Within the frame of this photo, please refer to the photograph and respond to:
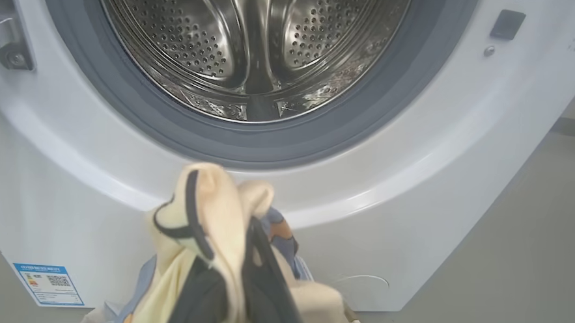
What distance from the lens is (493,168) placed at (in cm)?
35.2

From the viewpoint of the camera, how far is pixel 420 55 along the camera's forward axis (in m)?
0.278

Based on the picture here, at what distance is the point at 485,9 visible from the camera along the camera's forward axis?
0.259m

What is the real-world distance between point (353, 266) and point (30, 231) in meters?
0.386

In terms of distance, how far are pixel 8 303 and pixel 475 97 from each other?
2.082 ft

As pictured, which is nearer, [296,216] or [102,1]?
[102,1]

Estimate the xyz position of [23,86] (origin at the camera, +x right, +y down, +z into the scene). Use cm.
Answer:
(-20.4, -5.9, 22.6)

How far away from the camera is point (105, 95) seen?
24.7cm

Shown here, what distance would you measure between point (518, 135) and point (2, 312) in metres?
0.665

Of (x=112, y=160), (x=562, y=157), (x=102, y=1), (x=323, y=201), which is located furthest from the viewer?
(x=562, y=157)

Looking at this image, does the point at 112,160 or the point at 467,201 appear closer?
the point at 112,160

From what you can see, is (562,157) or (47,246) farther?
(562,157)

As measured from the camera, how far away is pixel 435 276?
24.24 inches

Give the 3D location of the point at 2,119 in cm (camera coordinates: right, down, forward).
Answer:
(-22.8, -3.4, 23.1)

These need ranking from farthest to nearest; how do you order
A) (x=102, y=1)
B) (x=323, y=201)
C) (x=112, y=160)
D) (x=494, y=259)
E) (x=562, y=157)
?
(x=562, y=157), (x=494, y=259), (x=323, y=201), (x=112, y=160), (x=102, y=1)

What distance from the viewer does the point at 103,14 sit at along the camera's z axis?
0.746 feet

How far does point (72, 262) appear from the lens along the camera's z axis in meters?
0.355

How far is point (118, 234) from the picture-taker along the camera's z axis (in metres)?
0.334

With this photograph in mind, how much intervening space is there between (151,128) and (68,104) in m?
0.068

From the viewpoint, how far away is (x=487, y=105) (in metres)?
0.306

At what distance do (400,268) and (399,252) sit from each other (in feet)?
0.134

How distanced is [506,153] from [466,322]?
35.2cm

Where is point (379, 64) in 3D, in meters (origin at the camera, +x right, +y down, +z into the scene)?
(0.080, -0.086, 0.301)
